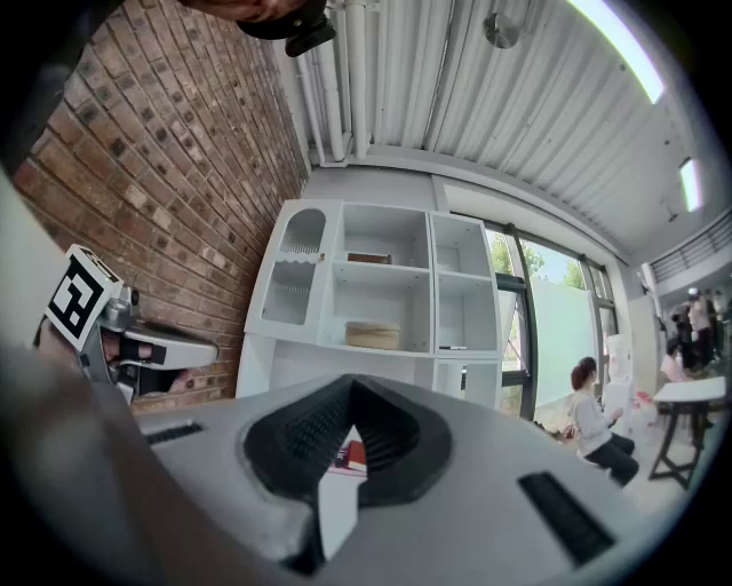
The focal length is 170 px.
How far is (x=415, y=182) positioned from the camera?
1.242 metres

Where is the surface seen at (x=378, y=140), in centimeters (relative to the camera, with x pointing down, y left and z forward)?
(-127.4, -14.7, 117.3)

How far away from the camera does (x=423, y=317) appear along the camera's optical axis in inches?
26.04

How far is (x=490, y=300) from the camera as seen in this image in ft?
2.046

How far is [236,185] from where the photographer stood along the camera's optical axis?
54.4 centimetres

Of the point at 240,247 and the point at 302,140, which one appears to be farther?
the point at 302,140

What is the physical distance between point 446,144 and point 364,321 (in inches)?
63.64

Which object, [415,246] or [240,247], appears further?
[415,246]

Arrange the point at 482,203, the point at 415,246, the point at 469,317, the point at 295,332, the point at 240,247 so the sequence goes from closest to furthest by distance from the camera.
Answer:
the point at 295,332 < the point at 240,247 < the point at 469,317 < the point at 415,246 < the point at 482,203

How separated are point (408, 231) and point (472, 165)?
3.739ft

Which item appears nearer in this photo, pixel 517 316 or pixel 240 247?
pixel 240 247

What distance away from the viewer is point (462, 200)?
1.337m

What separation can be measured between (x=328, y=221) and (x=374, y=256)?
0.815ft

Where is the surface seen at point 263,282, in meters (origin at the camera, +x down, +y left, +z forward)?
(-0.038, 0.381, 0.627)

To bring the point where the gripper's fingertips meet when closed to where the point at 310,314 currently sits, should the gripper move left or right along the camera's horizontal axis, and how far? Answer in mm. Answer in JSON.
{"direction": "left", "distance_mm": 167}

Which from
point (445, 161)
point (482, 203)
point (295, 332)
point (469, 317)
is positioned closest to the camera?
point (295, 332)

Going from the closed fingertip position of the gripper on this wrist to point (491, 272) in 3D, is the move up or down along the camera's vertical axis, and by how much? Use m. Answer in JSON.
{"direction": "up", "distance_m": 0.134}

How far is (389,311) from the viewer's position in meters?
0.842

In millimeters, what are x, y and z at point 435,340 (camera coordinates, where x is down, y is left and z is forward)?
(170, -261, 564)

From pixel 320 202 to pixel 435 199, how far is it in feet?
3.060

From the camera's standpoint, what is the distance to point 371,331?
1.975ft

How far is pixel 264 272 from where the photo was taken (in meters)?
0.638

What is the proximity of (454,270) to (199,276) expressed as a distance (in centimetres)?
117.7

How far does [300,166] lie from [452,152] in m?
1.308

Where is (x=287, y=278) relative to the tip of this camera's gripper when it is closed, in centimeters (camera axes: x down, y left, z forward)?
(-10.5, 27.8, 54.0)

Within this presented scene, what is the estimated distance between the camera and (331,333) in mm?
776

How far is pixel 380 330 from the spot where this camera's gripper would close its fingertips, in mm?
506
